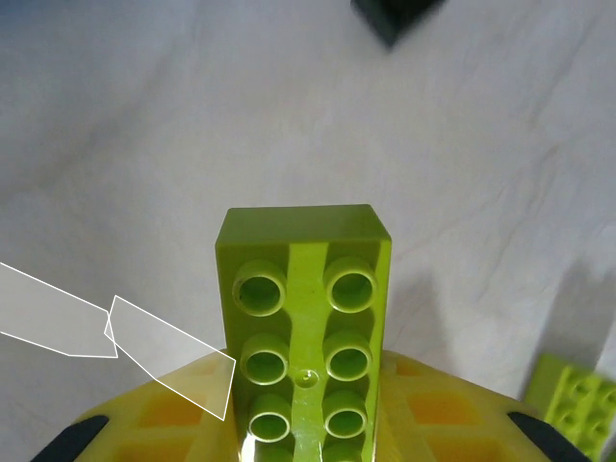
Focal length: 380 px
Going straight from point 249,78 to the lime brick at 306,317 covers 15 centimetres.
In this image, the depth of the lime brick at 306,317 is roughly 8 centimetres.
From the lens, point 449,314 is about 20 centimetres away.
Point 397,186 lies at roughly 19 centimetres from the camera.
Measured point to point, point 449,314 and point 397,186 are 7 centimetres apart.
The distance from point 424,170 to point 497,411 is 15 centimetres.
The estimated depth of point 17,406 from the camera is 20 centimetres.
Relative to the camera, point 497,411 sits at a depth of 6 centimetres.
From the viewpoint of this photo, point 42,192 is 19 centimetres away.
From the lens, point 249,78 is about 19 centimetres away.
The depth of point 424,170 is 19 centimetres.
